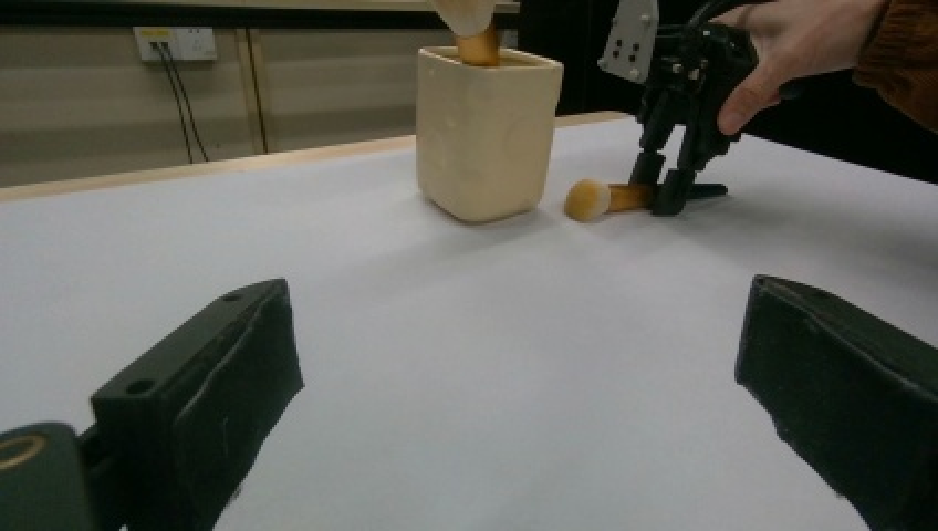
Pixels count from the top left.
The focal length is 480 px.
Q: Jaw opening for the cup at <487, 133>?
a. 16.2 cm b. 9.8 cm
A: b
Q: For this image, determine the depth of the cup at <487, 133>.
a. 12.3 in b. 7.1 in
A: a
